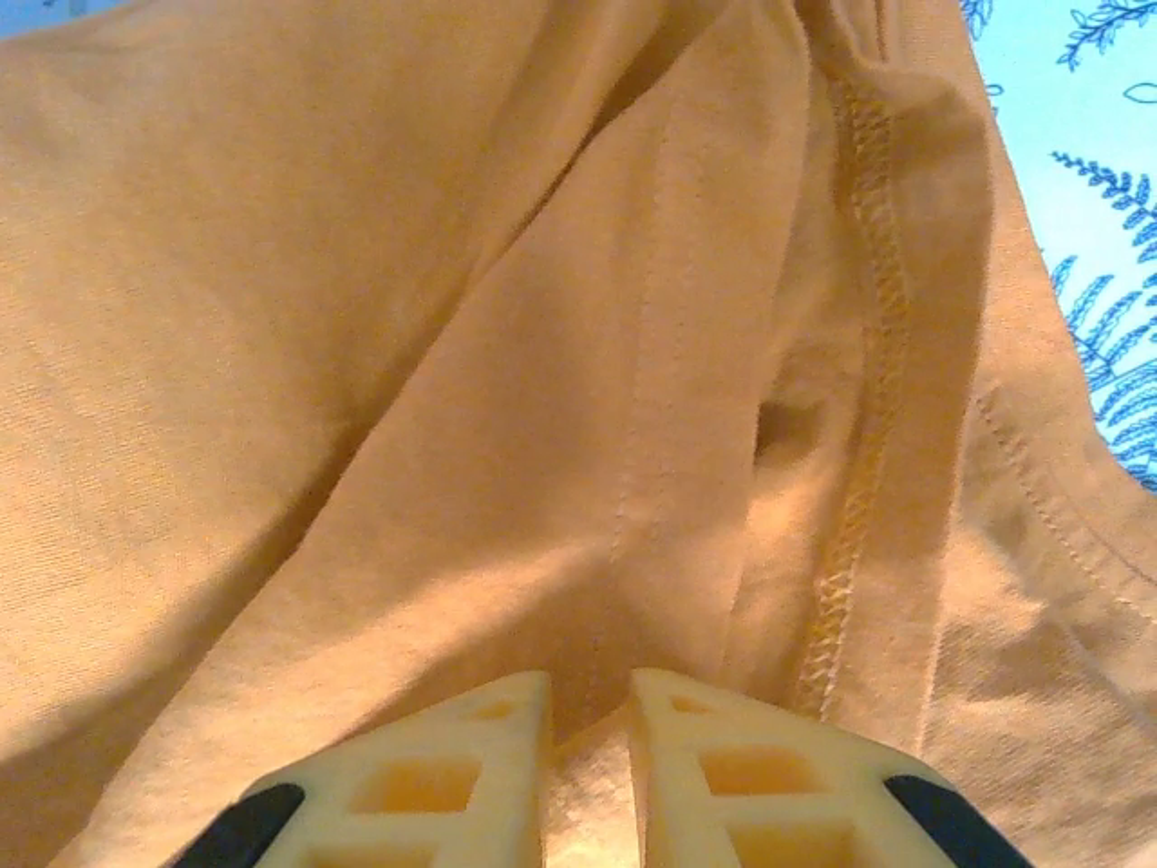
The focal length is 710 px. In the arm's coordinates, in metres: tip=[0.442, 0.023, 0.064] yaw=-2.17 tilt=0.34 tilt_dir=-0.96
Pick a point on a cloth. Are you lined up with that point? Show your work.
Cloth: pixel (460, 344)
Going straight down, the gripper lands at: (584, 675)
Gap right in the picture: about -0.017 m
Gap up in the picture: about 0.048 m
Picture right, in the arm's axes = (cos(yaw), sin(yaw)) = (cos(-2.17), sin(-2.17)) = (-0.564, -0.826)
Picture up, in the arm's axes = (-sin(yaw), cos(yaw)) = (0.826, -0.564)
Move = gap right * picture right + gap up * picture up = -0.017 * (-0.564, -0.826) + 0.048 * (0.826, -0.564) = (0.049, -0.013) m
New position = tip + move = (0.442, 0.023) + (0.049, -0.013) = (0.491, 0.010) m
Length of the move = sqrt(0.049^2 + (-0.013)^2) = 0.051 m
Lined up (within 0.02 m)? 0.051 >= 0.02, so no
